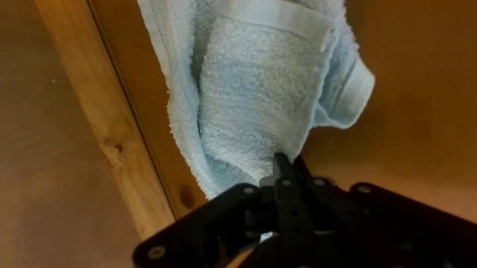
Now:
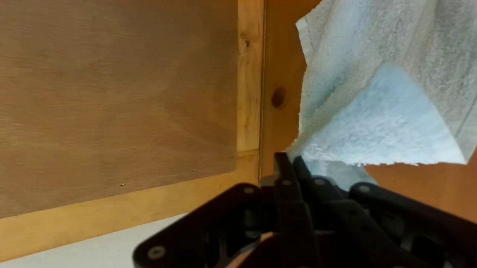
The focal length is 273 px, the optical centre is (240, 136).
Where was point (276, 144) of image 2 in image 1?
hidden
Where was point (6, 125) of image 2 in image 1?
out of view
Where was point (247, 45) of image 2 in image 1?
[120, 150]
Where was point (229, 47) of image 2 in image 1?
[94, 165]
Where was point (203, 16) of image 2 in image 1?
[31, 150]
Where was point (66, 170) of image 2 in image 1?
out of view
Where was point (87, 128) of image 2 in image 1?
out of view
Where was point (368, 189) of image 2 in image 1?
on the gripper
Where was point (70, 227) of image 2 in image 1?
out of view
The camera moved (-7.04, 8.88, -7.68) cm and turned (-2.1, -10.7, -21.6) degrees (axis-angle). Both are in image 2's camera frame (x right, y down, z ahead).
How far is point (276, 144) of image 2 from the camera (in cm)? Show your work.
In image 1: hidden, so can't triangulate
Estimated depth ≈ 37.7 cm
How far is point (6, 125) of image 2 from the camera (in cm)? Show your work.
In image 1: out of view, so can't triangulate
Estimated depth ≈ 24.1 cm
